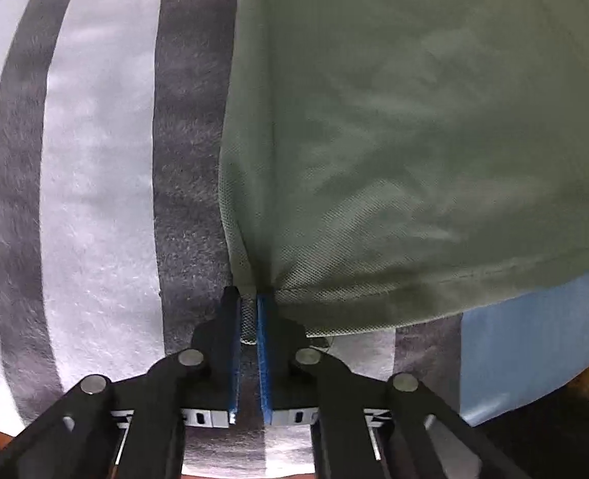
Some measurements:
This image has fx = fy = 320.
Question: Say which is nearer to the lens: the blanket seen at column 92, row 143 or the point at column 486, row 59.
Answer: blanket seen at column 92, row 143

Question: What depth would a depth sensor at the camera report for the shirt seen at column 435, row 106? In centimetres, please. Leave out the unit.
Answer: 12.5

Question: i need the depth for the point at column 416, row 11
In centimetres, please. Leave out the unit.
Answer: 12.2

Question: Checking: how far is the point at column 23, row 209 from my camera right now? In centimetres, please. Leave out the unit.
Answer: 10.5

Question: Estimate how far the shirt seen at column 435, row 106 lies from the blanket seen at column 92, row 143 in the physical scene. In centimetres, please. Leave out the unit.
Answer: 15.3

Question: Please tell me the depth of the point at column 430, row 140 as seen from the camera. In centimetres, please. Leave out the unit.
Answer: 12.6

